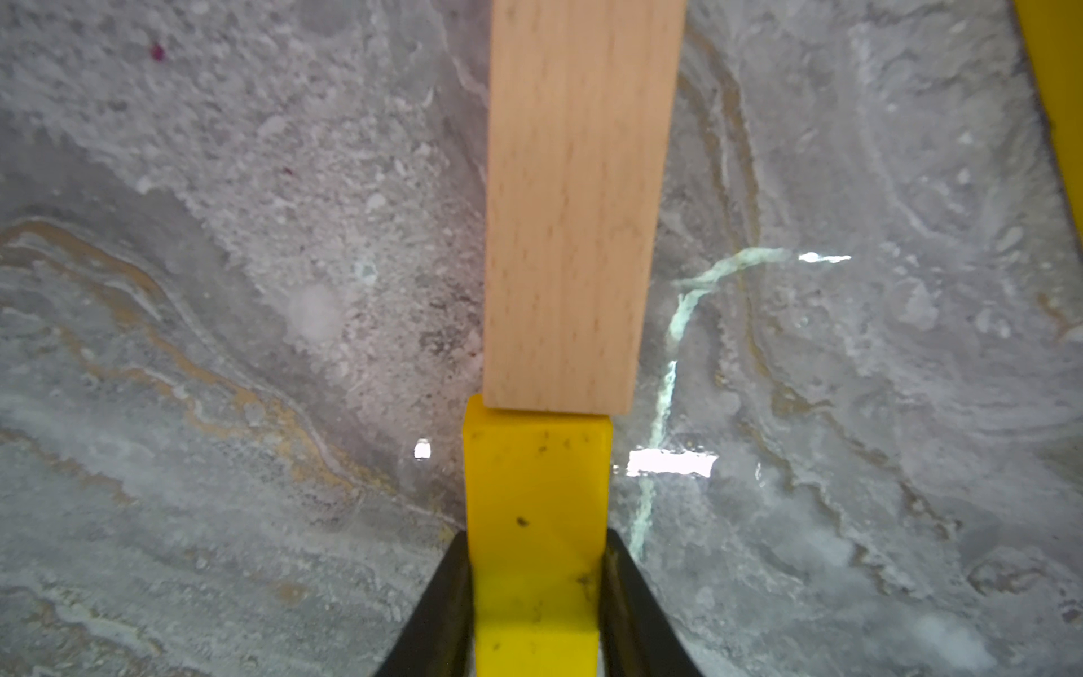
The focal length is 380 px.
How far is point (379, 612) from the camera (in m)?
0.106
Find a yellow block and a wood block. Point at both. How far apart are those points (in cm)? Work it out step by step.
Yellow block: pixel (536, 459), depth ≈ 7.5 cm
Wood block: pixel (584, 57), depth ≈ 5.8 cm
Difference across the image ≈ 6.3 cm
Depth difference = 7.5 - 5.8 = 1.7 cm
Distance = sqrt(difference across the image^2 + depth difference^2) = sqrt(6.3^2 + 1.7^2) = 6.5 cm
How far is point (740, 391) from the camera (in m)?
0.089
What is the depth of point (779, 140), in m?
0.075
